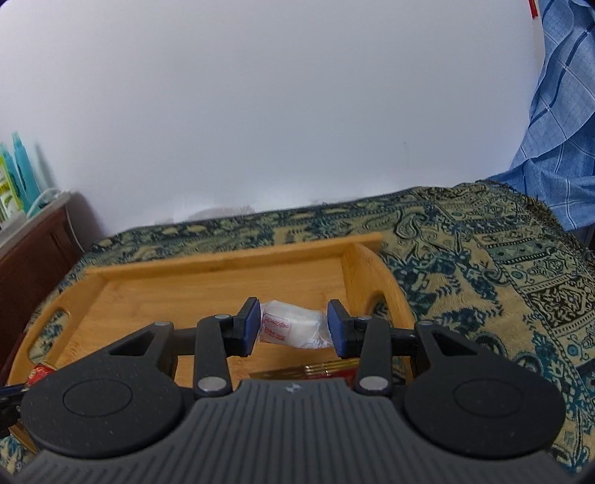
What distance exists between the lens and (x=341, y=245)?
26.4cm

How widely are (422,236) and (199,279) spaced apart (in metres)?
0.25

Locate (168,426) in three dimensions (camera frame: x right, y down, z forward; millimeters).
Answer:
(-25, 37, 41)

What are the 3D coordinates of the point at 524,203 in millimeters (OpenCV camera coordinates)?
(347, -52, 310)

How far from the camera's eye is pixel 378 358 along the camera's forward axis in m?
0.07

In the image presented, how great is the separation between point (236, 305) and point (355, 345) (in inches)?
6.59

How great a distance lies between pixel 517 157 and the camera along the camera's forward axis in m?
0.41

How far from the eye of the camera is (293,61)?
365 mm

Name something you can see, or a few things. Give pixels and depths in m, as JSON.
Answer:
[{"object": "white wrapped snack", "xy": [294, 328], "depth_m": 0.135}]

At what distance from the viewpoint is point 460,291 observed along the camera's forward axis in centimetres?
20.6

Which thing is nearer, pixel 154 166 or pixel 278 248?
pixel 278 248

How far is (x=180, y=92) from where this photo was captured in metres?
0.39

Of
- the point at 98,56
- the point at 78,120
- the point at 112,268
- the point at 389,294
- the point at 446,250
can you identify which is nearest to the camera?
the point at 389,294

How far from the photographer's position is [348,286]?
0.760ft

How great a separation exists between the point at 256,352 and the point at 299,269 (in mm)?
97

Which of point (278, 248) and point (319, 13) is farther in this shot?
point (319, 13)

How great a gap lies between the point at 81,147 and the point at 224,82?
0.34 m

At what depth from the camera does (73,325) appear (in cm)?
23.3
